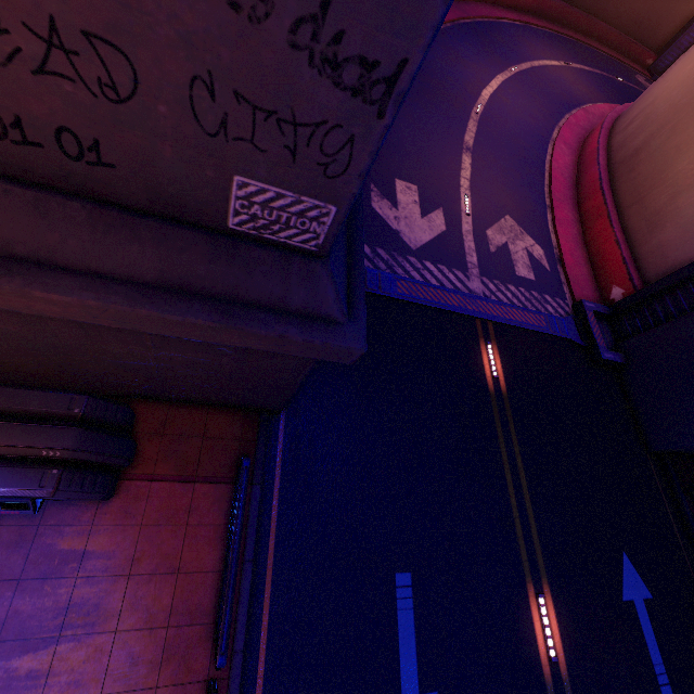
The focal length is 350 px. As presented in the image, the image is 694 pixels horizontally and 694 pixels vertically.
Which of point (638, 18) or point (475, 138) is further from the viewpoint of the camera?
point (638, 18)

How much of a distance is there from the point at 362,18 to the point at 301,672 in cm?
839

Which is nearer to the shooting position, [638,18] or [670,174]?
[670,174]

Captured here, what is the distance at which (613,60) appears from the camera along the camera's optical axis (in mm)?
35250

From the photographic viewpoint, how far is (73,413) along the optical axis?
5039mm

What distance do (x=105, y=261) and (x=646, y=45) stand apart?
189 feet

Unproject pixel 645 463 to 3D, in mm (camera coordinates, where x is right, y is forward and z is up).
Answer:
(9672, 11234, -3774)

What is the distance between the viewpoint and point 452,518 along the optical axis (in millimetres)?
8031

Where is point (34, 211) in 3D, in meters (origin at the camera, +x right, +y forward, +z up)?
(-2.69, 2.99, 1.16)

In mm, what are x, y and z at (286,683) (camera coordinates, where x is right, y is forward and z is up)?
(-997, 5746, -5576)

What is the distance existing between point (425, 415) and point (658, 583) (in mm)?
7903

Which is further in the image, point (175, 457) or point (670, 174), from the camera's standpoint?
point (670, 174)

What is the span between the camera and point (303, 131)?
2516 millimetres

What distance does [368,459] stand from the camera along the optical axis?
790cm

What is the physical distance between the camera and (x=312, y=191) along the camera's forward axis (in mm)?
2969

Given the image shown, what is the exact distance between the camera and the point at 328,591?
6520 mm

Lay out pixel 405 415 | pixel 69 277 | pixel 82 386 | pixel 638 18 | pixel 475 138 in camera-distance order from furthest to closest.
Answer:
pixel 638 18 > pixel 475 138 > pixel 405 415 > pixel 82 386 > pixel 69 277

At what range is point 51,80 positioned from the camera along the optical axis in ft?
7.30

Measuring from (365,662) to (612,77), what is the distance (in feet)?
153

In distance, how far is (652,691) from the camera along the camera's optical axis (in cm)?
801

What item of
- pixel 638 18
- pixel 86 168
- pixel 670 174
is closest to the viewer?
pixel 86 168

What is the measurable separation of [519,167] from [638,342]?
1005 centimetres

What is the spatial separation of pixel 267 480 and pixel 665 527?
1190 centimetres
